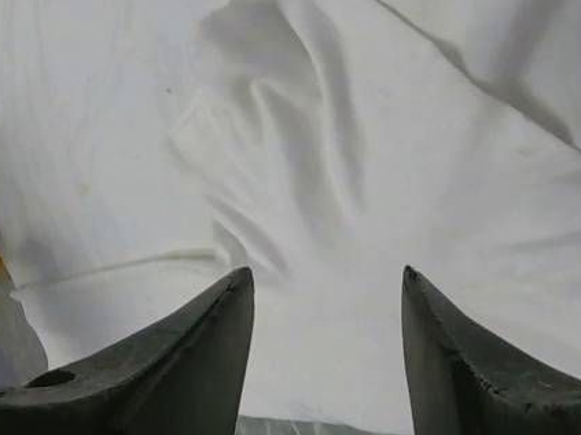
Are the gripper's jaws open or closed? The gripper's jaws are open.
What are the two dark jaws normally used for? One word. Gripping
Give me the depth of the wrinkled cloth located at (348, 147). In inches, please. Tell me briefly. 9.8 inches or so.
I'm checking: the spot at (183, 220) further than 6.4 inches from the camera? Yes.
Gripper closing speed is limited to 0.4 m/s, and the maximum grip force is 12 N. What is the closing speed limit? 0.4 m/s
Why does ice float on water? Ice floats because it is less dense than liquid water.
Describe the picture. Two dark gripper fingers reach in from the bottom over a rumpled whitish cloth that fills most of the view.
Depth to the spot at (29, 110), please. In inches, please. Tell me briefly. 18.1 inches or so.
